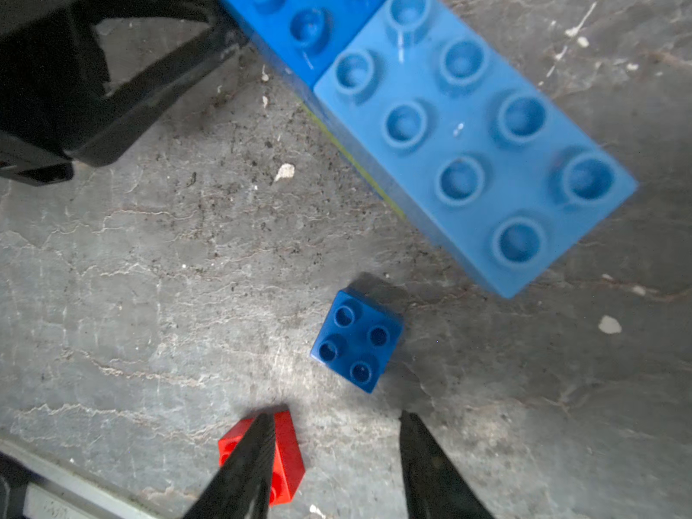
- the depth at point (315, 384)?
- Looks like 5.9 in.
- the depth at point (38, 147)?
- Looks like 3.5 in.
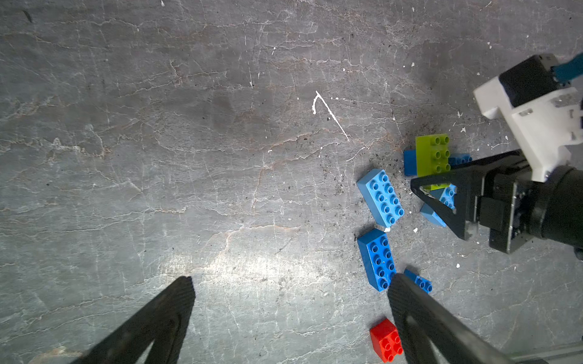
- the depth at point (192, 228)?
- Looks like 8.0 in.
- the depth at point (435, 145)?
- Looks like 9.8 in.
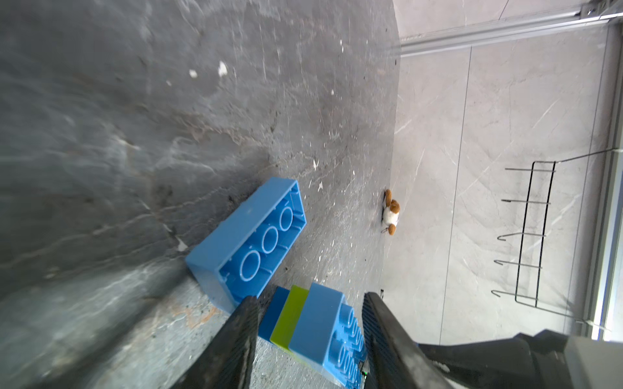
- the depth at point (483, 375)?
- Looks like 6.2 in.
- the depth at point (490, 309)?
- Looks like 23.9 in.
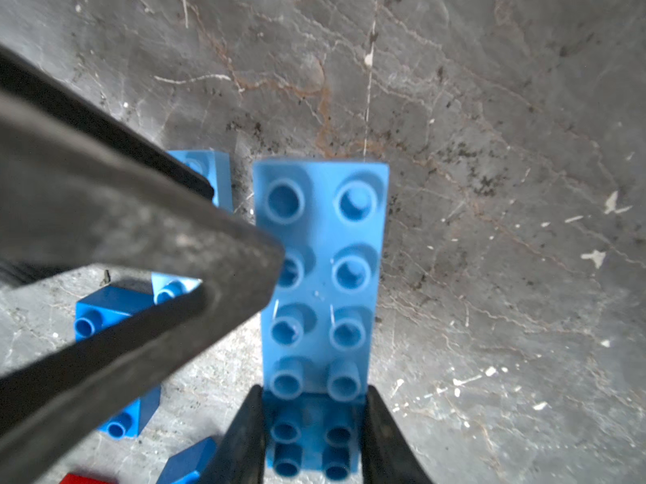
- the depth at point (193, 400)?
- Looks like 5.9 in.
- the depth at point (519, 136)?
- Looks like 4.8 in.
